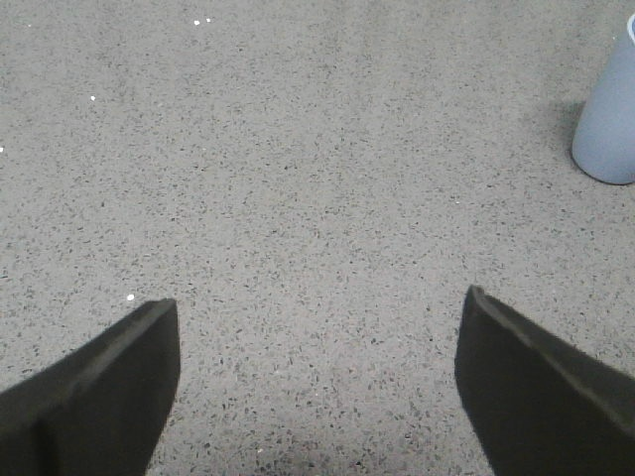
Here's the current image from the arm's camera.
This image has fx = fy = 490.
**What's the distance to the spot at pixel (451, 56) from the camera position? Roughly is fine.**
456 mm

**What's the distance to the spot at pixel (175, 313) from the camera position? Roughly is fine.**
110 mm

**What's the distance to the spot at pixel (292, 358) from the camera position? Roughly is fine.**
270 mm

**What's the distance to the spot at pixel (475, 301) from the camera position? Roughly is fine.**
104 mm

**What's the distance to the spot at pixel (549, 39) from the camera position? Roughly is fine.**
484 mm

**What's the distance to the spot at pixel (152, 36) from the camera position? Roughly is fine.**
444 mm

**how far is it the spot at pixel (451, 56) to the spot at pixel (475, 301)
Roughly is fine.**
401 mm

